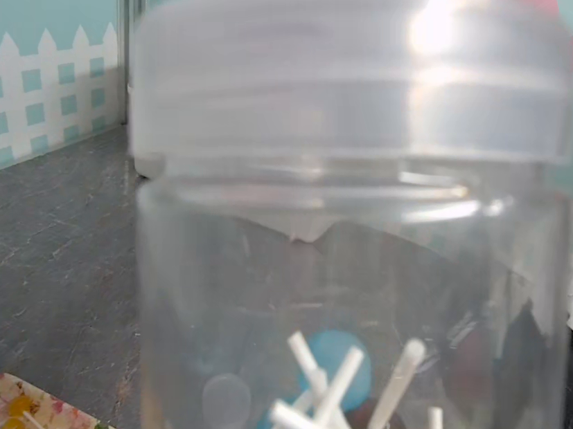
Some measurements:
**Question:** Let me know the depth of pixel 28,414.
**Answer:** ~15.9 inches

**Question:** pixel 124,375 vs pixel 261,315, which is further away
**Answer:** pixel 124,375

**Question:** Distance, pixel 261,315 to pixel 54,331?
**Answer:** ~19.2 inches

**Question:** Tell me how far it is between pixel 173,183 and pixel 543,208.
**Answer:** ~2.1 inches

